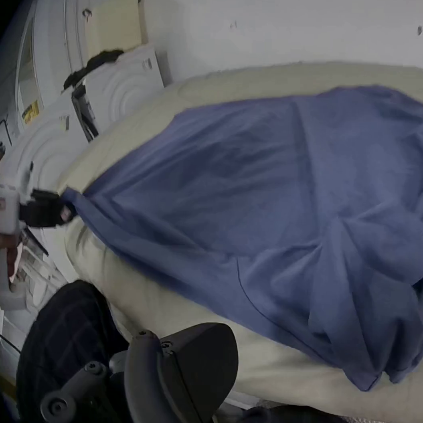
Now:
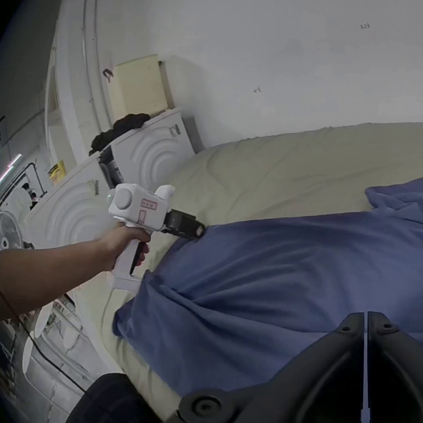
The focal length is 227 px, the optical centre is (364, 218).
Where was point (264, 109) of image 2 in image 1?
[237, 43]
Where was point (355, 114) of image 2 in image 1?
[327, 52]
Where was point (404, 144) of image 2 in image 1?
[368, 75]
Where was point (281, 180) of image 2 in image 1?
[248, 95]
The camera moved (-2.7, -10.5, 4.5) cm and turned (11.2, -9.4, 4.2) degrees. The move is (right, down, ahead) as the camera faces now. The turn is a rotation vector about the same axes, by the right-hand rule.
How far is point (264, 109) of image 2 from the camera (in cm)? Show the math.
Match in image 1: (237, 43)
Lens distortion: too large to triangulate
Depth by eye ≈ 111.4 cm
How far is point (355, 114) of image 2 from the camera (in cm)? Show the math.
Match in image 1: (327, 52)
Lens distortion: too large to triangulate
Depth by eye ≈ 104.8 cm
